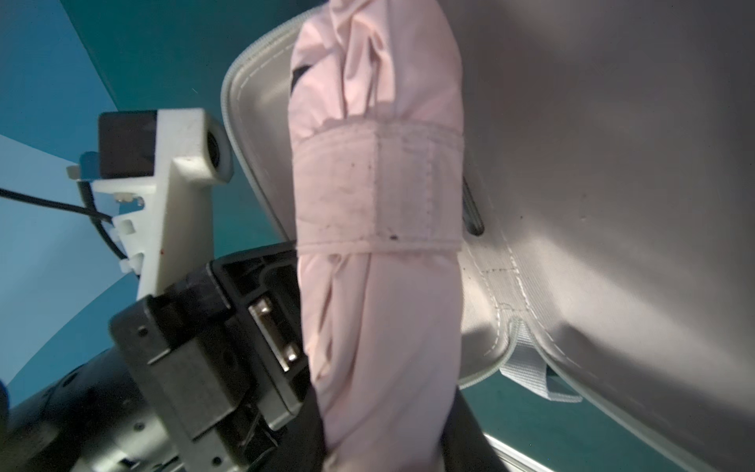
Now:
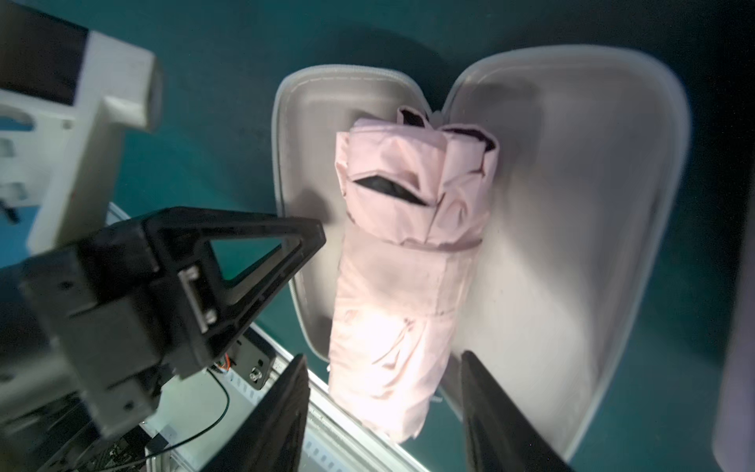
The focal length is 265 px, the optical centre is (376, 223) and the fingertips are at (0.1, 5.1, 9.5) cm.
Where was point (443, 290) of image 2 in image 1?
[385, 188]
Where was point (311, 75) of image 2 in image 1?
[246, 71]
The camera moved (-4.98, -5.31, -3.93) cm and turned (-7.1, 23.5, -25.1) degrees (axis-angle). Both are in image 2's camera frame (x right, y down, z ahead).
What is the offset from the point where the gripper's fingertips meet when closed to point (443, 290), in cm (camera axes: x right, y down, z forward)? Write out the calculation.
In image 1: (385, 188)
Lens distortion: small
Without the rotation = (385, 188) rotated by (7.1, -23.5, 25.1) degrees = (297, 134)
Shift in y = 134 - 290 = -156 px
Pixels from centre = 134 - 223 = -89 px
Depth = (focal length * move down - pixels from centre * move ahead) / shift = (265 * (-5.31) - (-89) * (-3.93)) / (-156) = (-1407.15 - 349.77) / (-156) = -1756.92 / (-156) = 11.3 cm
Right of the camera: about 2.9 cm
Down from the camera: about 2.7 cm
Offset = (right, down, depth) - fingertips = (2.9, 2.7, 11.3) - (0.1, 5.1, 9.5) = (2.8, -2.4, 1.8) cm
Would the fingertips close on that exact spot? no
